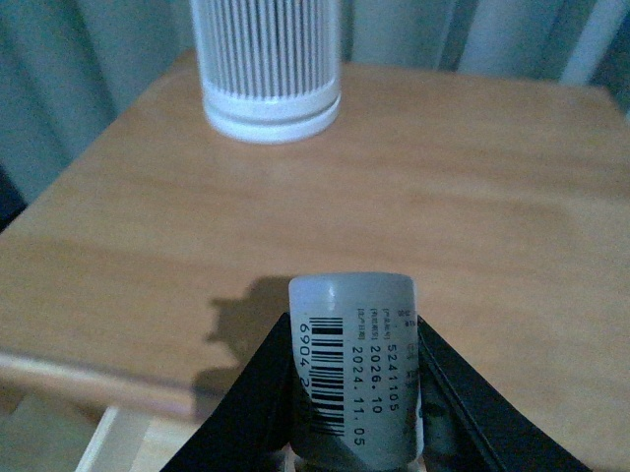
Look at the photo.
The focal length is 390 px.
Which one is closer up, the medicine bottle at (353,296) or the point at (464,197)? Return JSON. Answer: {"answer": "medicine bottle at (353,296)"}
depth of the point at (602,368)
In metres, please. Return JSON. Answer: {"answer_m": 0.203}
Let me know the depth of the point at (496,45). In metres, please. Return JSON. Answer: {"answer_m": 0.455}
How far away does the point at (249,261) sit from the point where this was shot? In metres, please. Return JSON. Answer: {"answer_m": 0.245}
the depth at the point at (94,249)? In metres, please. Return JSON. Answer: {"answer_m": 0.247}
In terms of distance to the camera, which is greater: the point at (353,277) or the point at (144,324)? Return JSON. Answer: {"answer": "point at (144,324)"}
